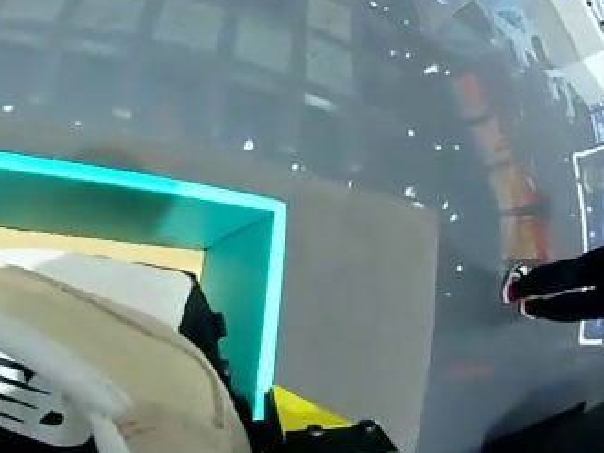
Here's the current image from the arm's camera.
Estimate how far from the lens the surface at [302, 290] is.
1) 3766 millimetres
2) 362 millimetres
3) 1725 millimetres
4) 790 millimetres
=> 2
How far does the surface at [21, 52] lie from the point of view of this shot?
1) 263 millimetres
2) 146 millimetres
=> 1
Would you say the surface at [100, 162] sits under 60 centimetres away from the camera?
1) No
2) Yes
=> 2
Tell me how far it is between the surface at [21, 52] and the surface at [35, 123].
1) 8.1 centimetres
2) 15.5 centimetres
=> 1
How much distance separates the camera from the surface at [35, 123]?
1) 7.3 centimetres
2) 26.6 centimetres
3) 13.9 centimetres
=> 2
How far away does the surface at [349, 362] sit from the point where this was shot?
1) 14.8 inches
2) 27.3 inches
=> 1
